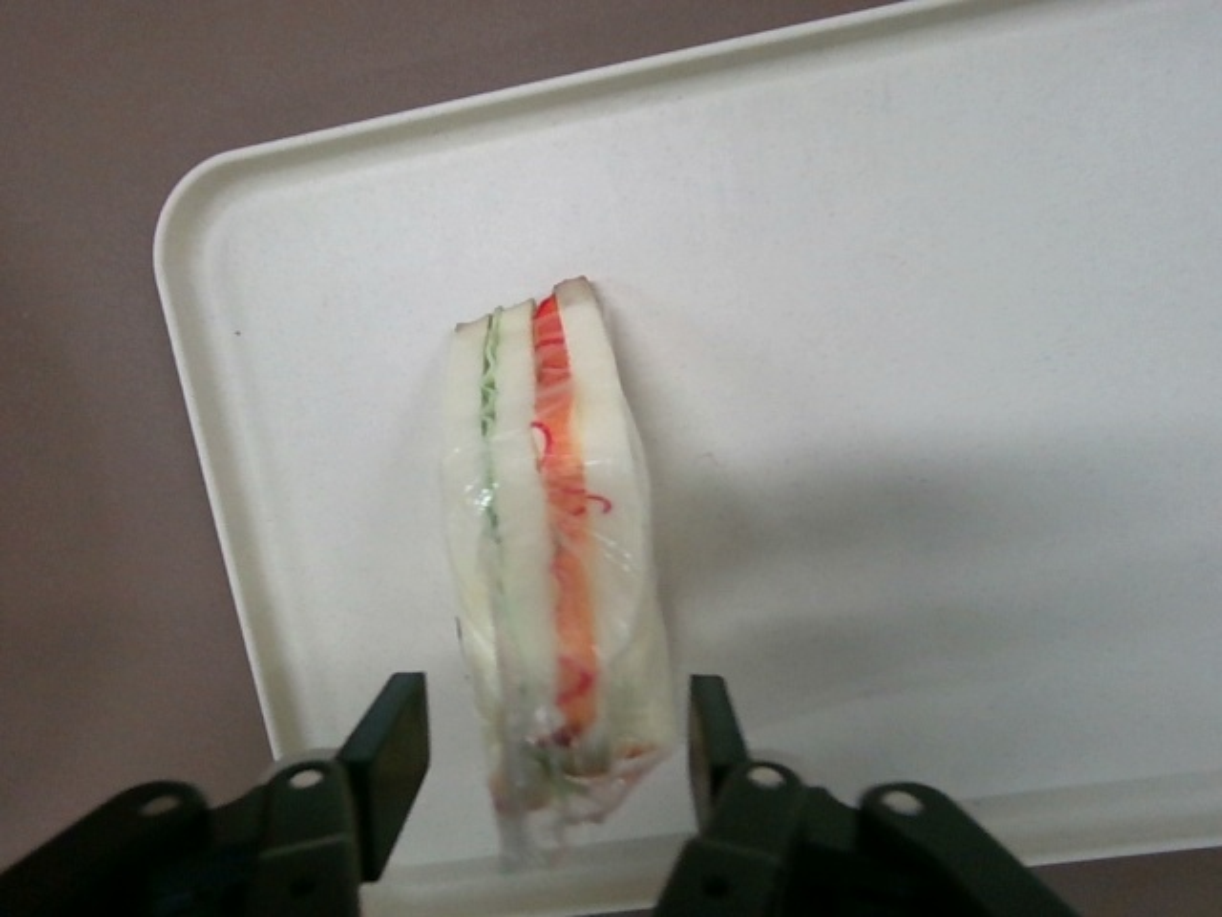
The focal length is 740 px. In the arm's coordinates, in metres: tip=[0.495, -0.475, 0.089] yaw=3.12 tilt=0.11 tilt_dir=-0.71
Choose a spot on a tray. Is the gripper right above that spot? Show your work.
Tray: at (892, 247)
Going straight down, the gripper lands at: (561, 705)
Gap right in the picture ≈ 0.092 m
Gap up in the picture ≈ 0.113 m
Picture right, in the arm's axes = (cos(yaw), sin(yaw)) = (cos(3.12), sin(3.12)) = (-1.000, 0.022)
Picture up, in the arm's axes = (-sin(yaw), cos(yaw)) = (-0.022, -1.000)
Move = gap right × picture right + gap up × picture up = 0.092 × (-1.000, 0.022) + 0.113 × (-0.022, -1.000) = (-0.094, -0.111) m
Target = tip + move = (0.495, -0.475) + (-0.094, -0.111) = (0.401, -0.586) m
Length of the move = √((-0.094)² + (-0.111)²) = 0.145 m
Lined up (within 0.02 m)? 0.145 ≥ 0.02, so no
